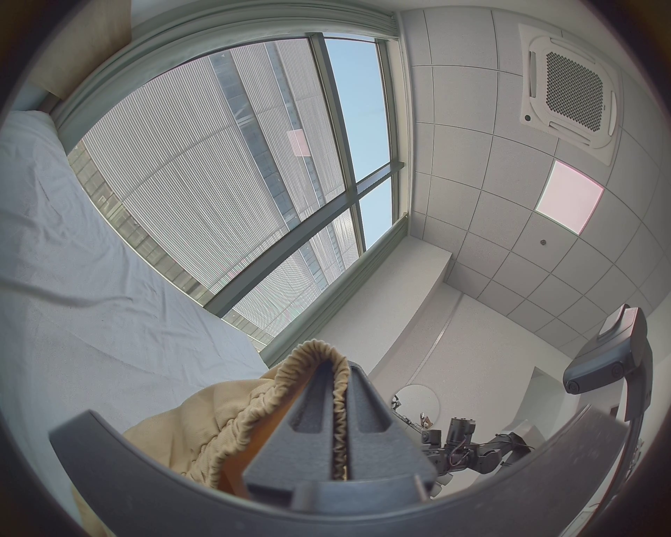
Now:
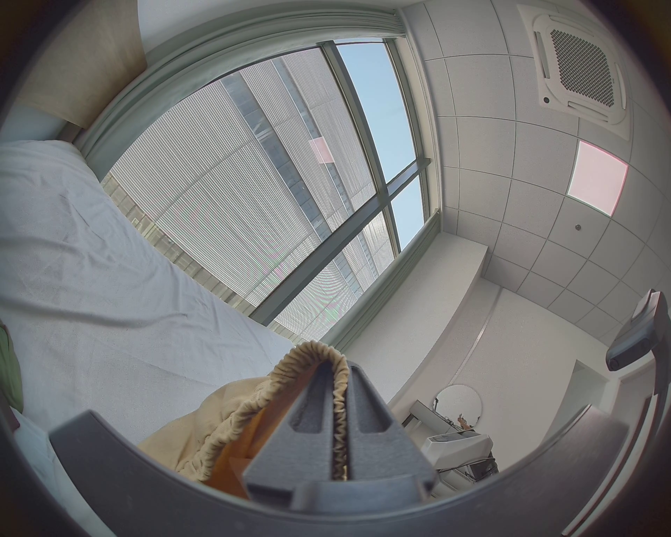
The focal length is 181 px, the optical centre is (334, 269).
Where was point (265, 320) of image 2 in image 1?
[220, 311]
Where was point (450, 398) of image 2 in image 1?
[408, 398]
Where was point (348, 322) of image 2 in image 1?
[308, 318]
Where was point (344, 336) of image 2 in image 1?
[305, 331]
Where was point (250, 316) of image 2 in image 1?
[205, 306]
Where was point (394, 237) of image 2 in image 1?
[360, 236]
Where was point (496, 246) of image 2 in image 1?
[459, 253]
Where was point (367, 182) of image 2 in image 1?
[340, 180]
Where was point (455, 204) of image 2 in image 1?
[423, 210]
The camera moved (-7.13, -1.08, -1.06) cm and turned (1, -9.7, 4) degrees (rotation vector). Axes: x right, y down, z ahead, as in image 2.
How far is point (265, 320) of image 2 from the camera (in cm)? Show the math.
Same point in image 1: (220, 311)
Lens distortion: too large to triangulate
Depth ~ 129.9 cm
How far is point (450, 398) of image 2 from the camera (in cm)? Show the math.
Same point in image 1: (408, 398)
Lens distortion: too large to triangulate
Depth ~ 178.6 cm
